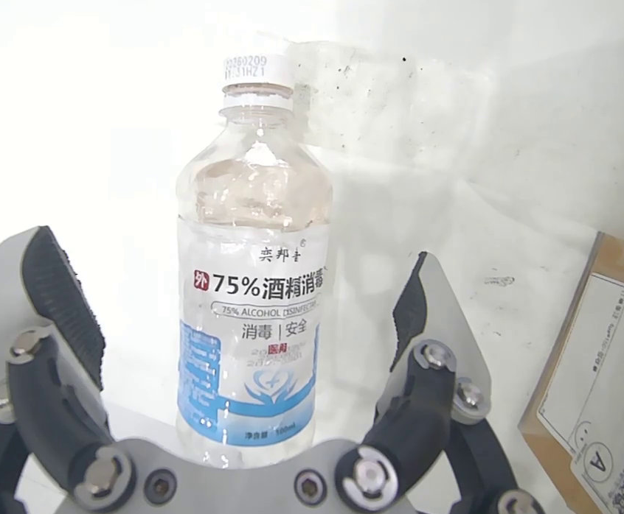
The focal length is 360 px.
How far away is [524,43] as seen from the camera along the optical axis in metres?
0.160

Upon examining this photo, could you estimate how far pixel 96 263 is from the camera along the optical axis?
19.5 cm

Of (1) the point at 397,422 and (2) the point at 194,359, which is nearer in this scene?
(1) the point at 397,422

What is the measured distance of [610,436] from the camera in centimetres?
14.8

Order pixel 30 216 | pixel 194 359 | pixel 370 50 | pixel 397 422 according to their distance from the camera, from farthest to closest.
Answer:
pixel 30 216
pixel 370 50
pixel 194 359
pixel 397 422

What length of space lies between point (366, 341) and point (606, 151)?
0.139 metres

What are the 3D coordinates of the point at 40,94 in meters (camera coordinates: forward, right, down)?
(0.170, -0.154, -0.094)

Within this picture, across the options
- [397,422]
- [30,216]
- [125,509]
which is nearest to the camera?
[125,509]

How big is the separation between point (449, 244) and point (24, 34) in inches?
10.14

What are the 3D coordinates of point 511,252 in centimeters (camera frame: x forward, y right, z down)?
(18.4, 9.3, -0.3)

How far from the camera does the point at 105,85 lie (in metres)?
0.168

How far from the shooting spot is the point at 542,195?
17.7 cm

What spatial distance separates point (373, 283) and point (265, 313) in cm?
7.7

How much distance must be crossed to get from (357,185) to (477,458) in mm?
123

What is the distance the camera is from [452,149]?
6.80 inches

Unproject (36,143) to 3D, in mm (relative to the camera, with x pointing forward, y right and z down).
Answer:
(177, -162, -67)

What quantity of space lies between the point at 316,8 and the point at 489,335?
180 mm

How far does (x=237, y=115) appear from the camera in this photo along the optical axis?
13.4 cm

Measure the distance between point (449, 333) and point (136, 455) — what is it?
0.279 feet

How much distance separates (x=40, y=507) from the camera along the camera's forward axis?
1.048 meters

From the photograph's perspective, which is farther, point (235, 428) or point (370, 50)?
point (370, 50)

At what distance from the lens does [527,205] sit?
17.8 cm
